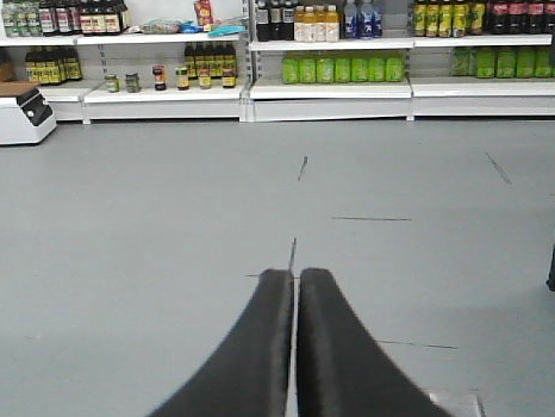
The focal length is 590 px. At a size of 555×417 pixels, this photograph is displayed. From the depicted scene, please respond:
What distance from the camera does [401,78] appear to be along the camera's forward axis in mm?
3358

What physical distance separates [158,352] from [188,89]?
83.23 inches

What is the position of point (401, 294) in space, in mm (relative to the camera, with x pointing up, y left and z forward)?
(-257, -369, 1772)

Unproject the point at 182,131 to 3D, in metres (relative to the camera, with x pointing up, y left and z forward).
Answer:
(0.421, 0.521, 3.225)

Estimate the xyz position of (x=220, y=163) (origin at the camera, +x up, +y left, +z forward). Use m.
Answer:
(0.210, 0.269, 2.773)

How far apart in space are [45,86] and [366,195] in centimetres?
224.6

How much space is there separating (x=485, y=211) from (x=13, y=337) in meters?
1.630

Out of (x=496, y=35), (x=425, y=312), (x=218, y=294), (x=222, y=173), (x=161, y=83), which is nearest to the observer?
(x=425, y=312)

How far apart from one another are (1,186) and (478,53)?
8.400 ft

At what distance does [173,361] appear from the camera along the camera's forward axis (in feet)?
5.131

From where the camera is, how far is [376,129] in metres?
3.101

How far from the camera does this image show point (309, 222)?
86.71 inches

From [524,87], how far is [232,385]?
3.441 meters

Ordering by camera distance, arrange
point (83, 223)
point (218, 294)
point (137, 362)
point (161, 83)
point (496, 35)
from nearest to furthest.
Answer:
1. point (137, 362)
2. point (218, 294)
3. point (83, 223)
4. point (496, 35)
5. point (161, 83)

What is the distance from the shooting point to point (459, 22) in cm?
309.3

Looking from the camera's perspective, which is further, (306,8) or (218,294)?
(306,8)

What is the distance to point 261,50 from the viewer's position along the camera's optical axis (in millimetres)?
3254

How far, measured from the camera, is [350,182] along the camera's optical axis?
2.513 m

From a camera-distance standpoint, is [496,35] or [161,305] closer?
[161,305]

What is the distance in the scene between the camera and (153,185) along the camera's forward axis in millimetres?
2582

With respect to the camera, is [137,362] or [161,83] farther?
[161,83]

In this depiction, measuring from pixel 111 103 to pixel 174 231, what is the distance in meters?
1.470

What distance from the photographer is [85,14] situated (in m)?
3.262
